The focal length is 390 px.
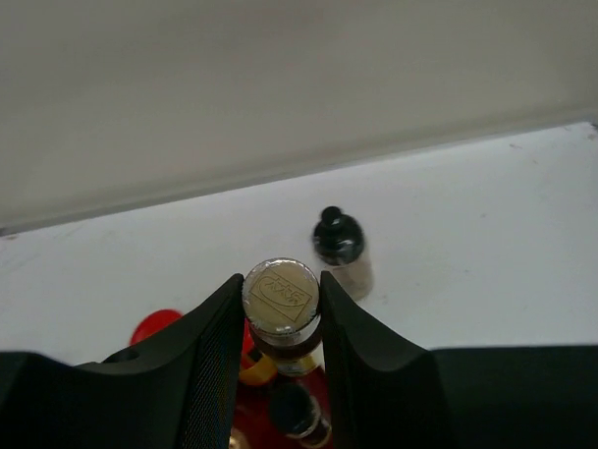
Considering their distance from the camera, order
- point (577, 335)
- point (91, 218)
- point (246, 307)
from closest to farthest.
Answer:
point (246, 307), point (577, 335), point (91, 218)

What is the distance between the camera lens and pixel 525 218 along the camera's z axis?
0.501 m

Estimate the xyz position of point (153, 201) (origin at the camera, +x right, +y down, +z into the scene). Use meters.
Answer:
(-0.271, -0.042, 0.716)

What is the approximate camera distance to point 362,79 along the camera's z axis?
545 millimetres

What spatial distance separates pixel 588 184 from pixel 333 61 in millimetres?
375

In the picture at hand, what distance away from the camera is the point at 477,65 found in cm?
52.8

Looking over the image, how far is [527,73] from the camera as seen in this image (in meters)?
0.536

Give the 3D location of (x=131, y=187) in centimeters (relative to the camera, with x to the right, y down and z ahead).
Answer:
(-31.8, -7.1, 72.7)

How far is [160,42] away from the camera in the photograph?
1.634ft

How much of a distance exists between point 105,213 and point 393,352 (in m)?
0.767

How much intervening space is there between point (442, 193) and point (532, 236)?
0.425ft

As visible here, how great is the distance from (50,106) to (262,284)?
0.605 metres

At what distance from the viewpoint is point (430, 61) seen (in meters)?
0.522

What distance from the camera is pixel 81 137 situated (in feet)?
2.054

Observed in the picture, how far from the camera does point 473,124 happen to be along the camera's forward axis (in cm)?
60.5

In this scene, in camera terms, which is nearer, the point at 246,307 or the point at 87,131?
the point at 246,307

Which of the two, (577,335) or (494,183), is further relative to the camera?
(494,183)

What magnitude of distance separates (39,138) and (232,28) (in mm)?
386

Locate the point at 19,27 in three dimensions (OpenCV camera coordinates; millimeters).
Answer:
(-350, -247, 479)

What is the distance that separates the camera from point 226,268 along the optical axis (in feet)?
1.888

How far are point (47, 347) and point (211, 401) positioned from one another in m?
0.626

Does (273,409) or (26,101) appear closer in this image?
(273,409)

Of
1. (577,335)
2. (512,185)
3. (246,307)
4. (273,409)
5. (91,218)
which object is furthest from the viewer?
(91,218)
